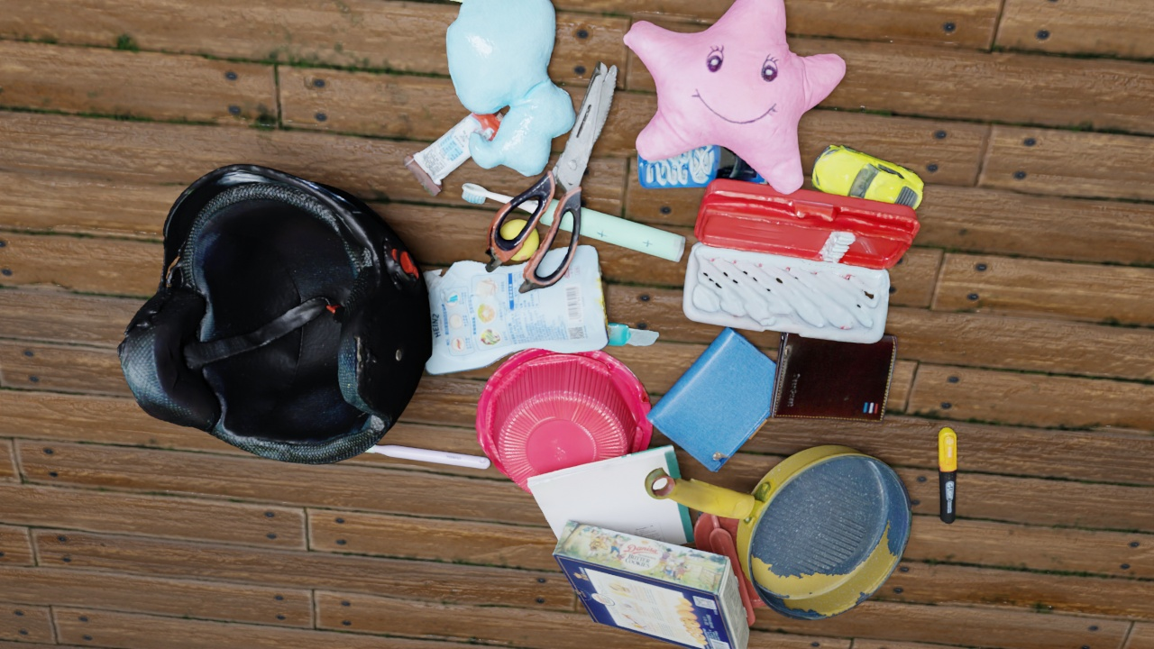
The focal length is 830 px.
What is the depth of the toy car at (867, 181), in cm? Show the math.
Opposite edges: (814, 165), (923, 186)
True size across the line of sight ~ 10.5 cm
Size in the image = sqrt((923 - 814)**2 + (186 - 165)**2) = 111 px
Depth = focal length * true size / size in the image = 830 * 10.5 / 111 = 78.5 cm
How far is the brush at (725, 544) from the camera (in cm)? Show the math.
Opposite edges: (716, 515), (750, 626)
True size across the line of sight ~ 13.0 cm
Size in the image = sqrt((750 - 716)**2 + (626 - 515)**2) = 116 px
Depth = focal length * true size / size in the image = 830 * 13.0 / 116 = 93.0 cm
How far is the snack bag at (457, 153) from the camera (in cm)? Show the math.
Opposite edges: (498, 114), (424, 188)
True size across the line of sight ~ 9.9 cm
Size in the image = sqrt((498 - 424)**2 + (188 - 114)**2) = 105 px
Depth = focal length * true size / size in the image = 830 * 9.9 / 105 = 78.3 cm
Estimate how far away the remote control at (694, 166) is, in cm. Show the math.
Opposite edges: (639, 183), (760, 175)
True size across the line of sight ~ 11.4 cm
Size in the image = sqrt((760 - 639)**2 + (183 - 175)**2) = 121 px
Depth = focal length * true size / size in the image = 830 * 11.4 / 121 = 78.2 cm
